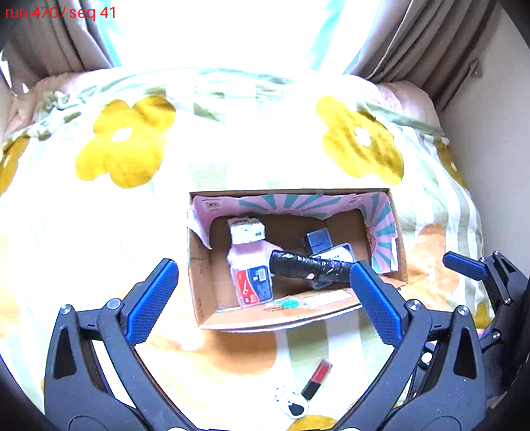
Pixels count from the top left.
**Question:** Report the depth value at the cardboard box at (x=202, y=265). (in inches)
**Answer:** 10.5 inches

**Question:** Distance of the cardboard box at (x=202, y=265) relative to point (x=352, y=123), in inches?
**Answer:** 17.9 inches

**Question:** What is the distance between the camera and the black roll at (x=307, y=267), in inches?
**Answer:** 11.4 inches

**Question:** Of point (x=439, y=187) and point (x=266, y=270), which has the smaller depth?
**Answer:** point (x=266, y=270)

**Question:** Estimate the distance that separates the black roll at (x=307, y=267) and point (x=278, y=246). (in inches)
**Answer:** 2.7 inches

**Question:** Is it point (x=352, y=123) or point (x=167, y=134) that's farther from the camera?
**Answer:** point (x=352, y=123)

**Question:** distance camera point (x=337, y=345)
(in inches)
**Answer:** 11.4 inches

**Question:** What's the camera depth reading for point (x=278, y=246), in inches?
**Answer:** 13.3 inches

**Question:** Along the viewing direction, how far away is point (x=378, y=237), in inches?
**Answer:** 12.9 inches

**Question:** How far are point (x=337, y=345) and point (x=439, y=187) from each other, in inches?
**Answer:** 18.9 inches

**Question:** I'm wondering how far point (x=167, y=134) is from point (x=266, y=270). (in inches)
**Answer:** 12.9 inches

